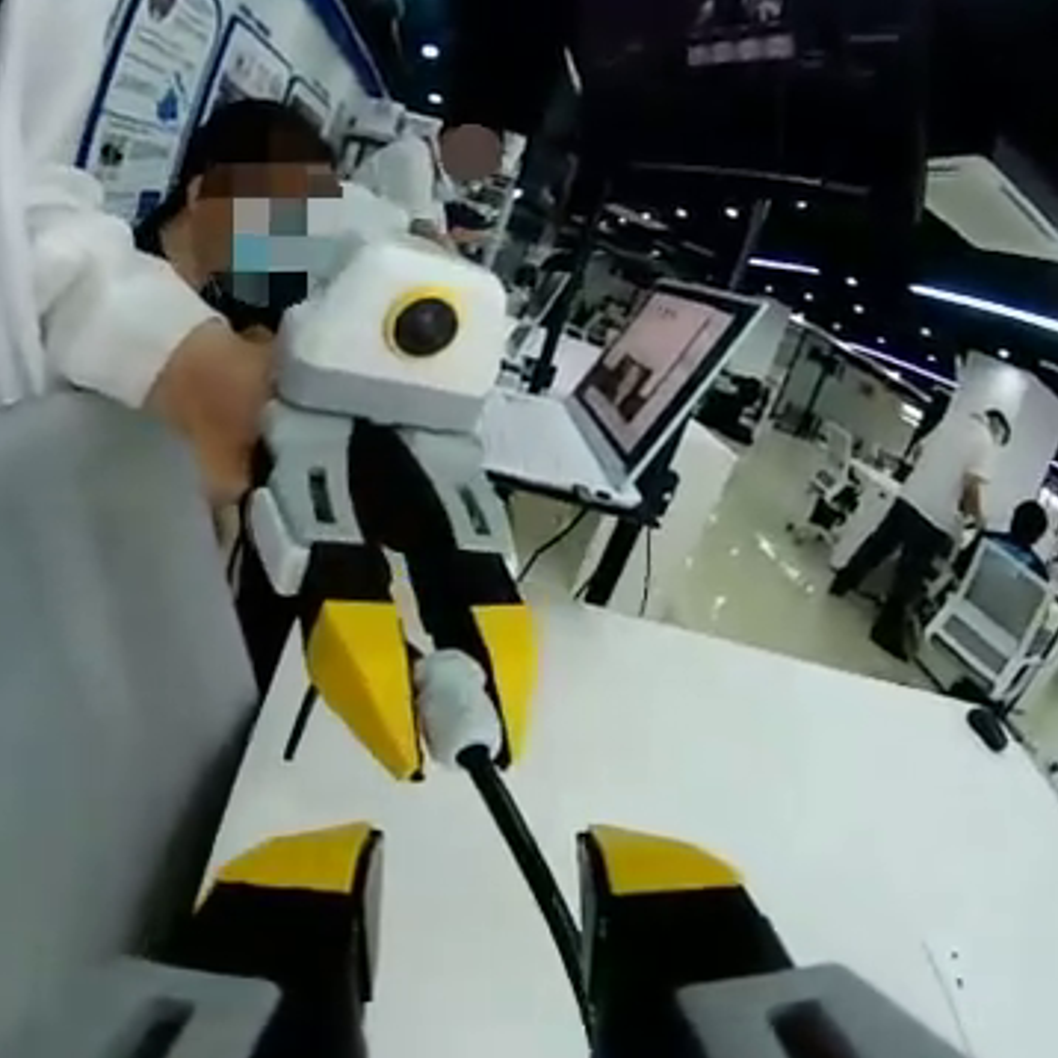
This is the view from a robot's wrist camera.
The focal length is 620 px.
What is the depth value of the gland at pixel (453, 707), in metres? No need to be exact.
The range from the camera to the gland at pixel (453, 707) is 0.15 m.

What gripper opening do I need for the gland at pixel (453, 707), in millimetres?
Measured across, the gland at pixel (453, 707) comes to 19 mm.

